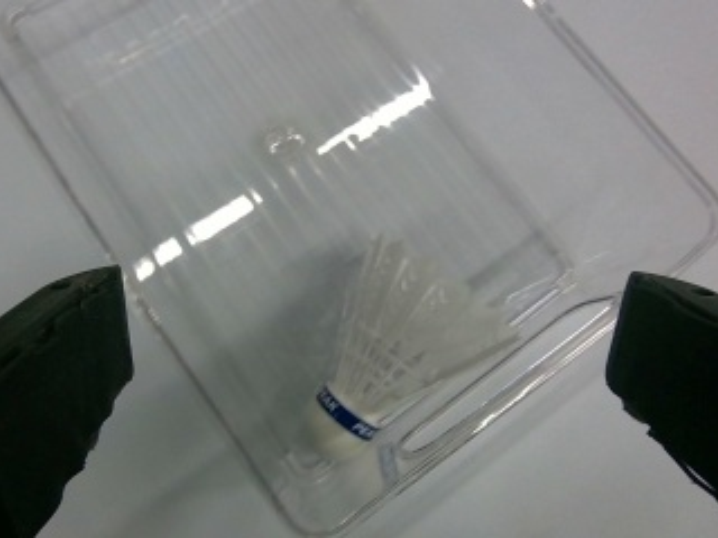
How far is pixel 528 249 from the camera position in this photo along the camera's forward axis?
224 millimetres

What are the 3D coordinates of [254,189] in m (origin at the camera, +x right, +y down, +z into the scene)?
(-0.046, -0.035, 0.213)

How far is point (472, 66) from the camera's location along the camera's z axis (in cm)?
24.1

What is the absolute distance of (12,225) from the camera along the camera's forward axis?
0.643 ft

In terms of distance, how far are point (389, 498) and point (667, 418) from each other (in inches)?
5.36

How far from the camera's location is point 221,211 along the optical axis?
208mm

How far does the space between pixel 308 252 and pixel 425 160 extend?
0.069 meters

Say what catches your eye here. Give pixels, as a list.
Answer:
- shuttlecock (387, 362)

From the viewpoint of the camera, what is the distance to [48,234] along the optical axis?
19.7cm

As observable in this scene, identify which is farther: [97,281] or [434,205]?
[434,205]

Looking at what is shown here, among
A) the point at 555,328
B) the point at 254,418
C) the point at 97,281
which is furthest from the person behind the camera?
the point at 555,328

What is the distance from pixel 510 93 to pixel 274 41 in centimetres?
11.6

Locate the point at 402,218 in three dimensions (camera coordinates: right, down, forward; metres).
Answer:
(0.019, -0.022, 0.219)

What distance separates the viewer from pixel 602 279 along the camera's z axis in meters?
0.226

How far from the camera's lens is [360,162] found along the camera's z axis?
22.2cm

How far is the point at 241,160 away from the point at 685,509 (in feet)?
0.782

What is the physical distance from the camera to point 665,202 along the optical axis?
0.784 ft

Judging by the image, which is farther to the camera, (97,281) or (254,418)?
(254,418)
